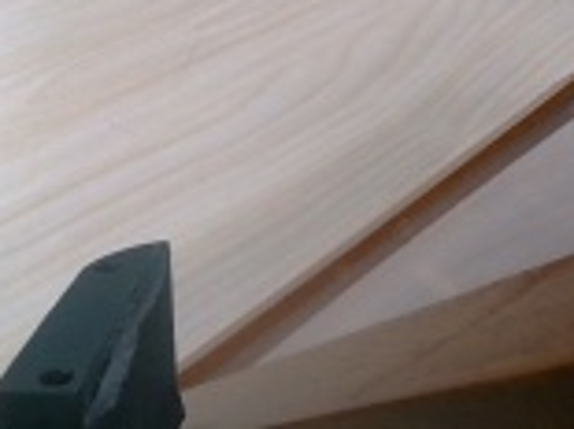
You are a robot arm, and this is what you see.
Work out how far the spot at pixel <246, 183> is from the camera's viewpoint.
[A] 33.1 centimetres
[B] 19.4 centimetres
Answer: A
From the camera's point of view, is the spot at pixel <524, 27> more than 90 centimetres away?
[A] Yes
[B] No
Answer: B
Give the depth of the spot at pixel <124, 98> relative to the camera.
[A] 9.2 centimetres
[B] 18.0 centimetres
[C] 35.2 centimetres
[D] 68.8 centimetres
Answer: C
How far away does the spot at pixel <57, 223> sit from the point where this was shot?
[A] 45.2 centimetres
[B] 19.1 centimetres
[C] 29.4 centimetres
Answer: C
